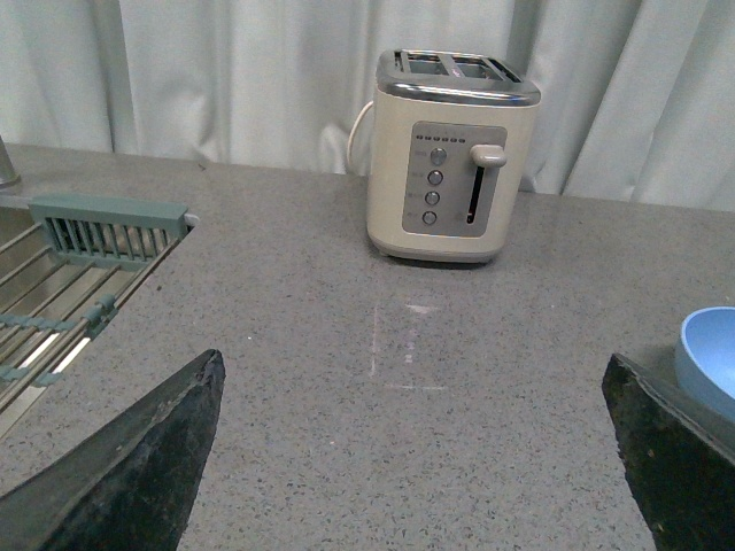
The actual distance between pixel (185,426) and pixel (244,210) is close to 55.1 cm.
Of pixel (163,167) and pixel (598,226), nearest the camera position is pixel (598,226).
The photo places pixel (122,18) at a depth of 61.7 cm.
